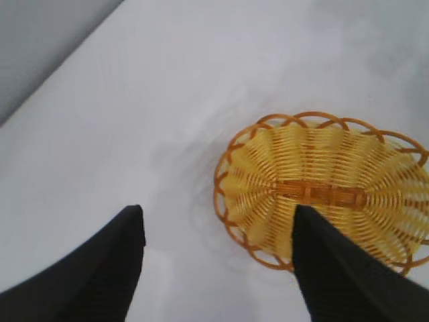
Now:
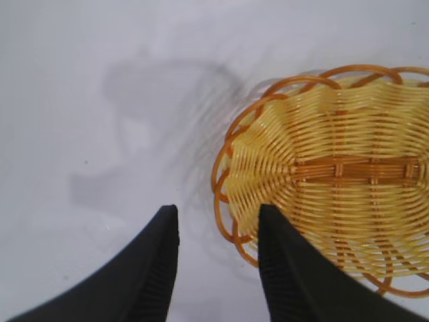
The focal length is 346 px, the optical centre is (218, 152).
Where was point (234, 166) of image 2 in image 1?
[231, 171]
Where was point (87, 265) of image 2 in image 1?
hidden
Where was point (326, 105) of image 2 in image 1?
[300, 140]
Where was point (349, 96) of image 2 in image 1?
[315, 135]
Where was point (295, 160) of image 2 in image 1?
[277, 179]
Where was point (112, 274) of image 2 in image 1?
on the gripper
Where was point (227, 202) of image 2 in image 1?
[223, 195]
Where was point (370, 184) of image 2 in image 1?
[330, 205]
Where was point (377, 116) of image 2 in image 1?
[336, 154]
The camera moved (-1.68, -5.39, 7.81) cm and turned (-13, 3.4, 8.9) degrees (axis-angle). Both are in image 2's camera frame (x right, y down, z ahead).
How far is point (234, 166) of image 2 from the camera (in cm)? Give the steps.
In image 1: (231, 171)
Lens distortion: small
With the camera's turn undone = (231, 171) rotated by (13, -3.4, -8.9) degrees = (207, 92)
Parallax in y = 92 − 166 = -74 px
Pixels from centre = 92 − 152 = -60 px
Depth = (focal length × move down − pixels from centre × move ahead) ÷ parallax = (346 × (-5.39) − (-60) × 7.81) ÷ (-74) = (-1864.94 − (-468.6)) ÷ (-74) = -1396.34 ÷ (-74) = 18.9 cm
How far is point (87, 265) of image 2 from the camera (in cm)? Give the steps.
In image 1: hidden, so can't triangulate
Depth ≈ 24.7 cm
